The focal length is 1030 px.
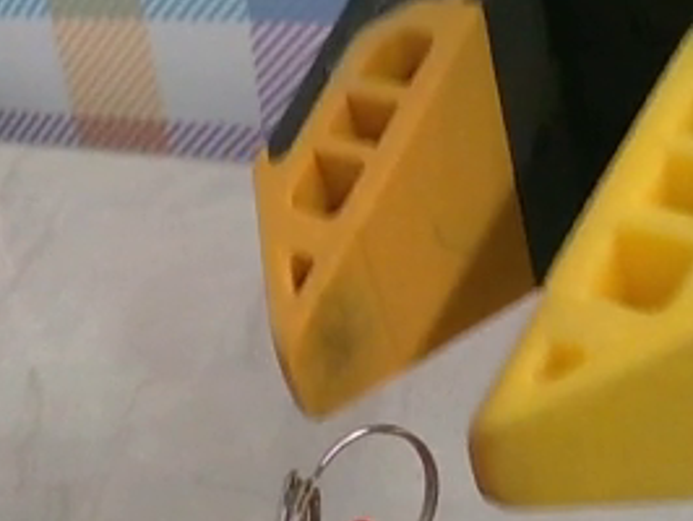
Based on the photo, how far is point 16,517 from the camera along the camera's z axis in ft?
1.582

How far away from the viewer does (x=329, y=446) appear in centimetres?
50.8

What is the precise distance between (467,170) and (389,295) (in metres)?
0.024

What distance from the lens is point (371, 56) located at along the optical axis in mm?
159

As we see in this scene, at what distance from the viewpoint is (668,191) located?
12.5 cm

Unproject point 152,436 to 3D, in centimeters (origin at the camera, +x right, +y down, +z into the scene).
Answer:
(-10.1, 9.1, 52.1)

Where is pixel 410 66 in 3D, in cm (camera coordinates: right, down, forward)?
(1.0, -3.0, 16.0)

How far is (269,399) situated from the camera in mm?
538

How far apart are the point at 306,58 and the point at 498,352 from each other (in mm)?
321

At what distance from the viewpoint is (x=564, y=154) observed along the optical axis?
0.185 metres

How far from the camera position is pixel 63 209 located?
713mm

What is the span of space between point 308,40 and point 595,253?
2.201ft

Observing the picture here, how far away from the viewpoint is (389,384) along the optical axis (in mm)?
541

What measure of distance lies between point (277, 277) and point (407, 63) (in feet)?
0.133

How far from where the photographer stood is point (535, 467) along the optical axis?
0.391 feet

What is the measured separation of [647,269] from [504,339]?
0.447 meters

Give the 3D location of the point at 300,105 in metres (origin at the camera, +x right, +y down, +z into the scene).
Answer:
(-0.007, -0.024, 0.162)
